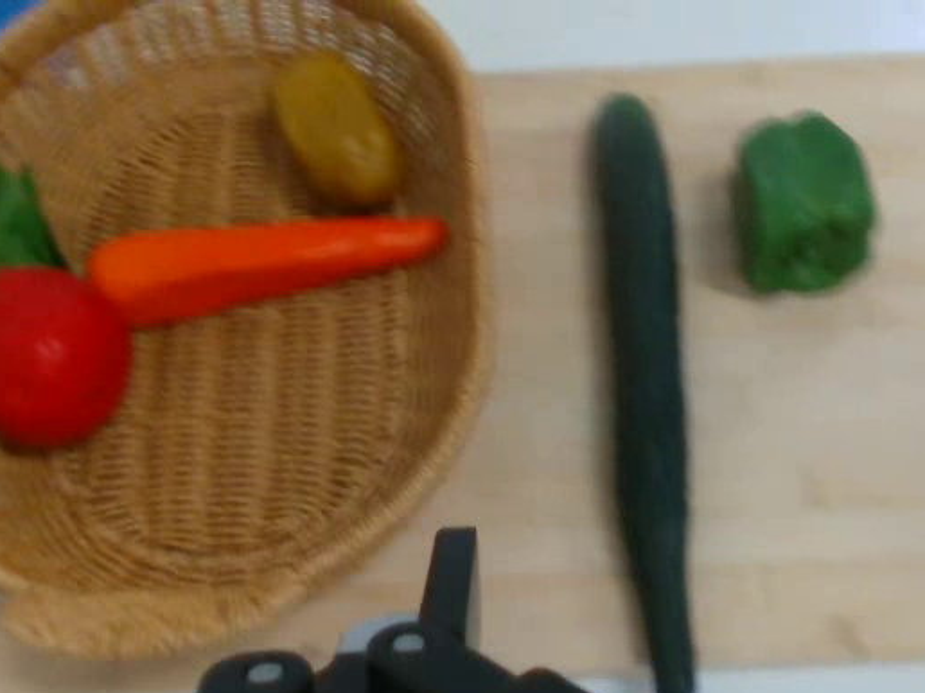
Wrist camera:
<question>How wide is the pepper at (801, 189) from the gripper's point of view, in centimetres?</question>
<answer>6.8 cm.</answer>
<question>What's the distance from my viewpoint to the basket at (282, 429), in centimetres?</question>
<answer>53.2 cm.</answer>
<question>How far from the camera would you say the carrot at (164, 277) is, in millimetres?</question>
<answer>531 mm.</answer>
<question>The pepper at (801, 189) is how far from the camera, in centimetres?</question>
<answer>53.4 cm.</answer>
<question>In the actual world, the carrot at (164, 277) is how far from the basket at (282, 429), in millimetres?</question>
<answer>93 mm.</answer>
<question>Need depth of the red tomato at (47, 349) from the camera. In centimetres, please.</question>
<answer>48.2 cm.</answer>
